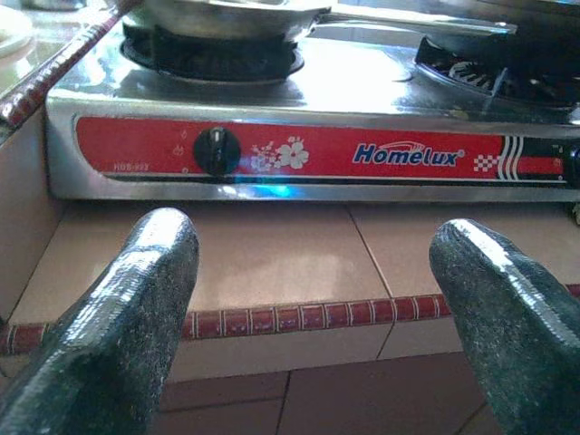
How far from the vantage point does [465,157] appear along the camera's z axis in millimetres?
362

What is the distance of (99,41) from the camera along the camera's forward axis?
1.397 ft

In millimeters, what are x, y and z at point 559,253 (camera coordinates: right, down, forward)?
(264, 38, 364)

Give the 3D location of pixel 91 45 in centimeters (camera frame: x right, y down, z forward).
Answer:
(-23.0, -19.1, 41.1)

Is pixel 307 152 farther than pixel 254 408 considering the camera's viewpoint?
No

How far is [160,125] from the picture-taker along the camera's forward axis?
0.986 feet

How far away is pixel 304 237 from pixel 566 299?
0.274 m

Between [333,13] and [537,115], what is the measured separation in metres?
0.252

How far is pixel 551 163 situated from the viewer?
386 millimetres

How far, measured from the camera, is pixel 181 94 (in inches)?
12.77

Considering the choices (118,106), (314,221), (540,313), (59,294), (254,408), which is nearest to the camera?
(540,313)

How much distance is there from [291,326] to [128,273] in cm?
21.5

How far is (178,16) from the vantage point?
319 millimetres

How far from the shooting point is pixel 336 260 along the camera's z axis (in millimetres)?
319

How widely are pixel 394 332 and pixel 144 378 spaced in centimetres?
26.4

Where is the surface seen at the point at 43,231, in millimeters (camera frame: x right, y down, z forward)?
(-196, 13, 285)

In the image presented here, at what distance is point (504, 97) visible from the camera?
0.437m

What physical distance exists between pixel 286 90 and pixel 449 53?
0.821ft

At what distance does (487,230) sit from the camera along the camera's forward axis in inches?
3.44

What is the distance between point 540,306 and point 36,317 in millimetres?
286

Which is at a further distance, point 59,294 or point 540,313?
point 59,294

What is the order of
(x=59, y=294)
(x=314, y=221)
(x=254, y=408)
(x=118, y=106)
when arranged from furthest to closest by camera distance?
(x=254, y=408), (x=314, y=221), (x=118, y=106), (x=59, y=294)
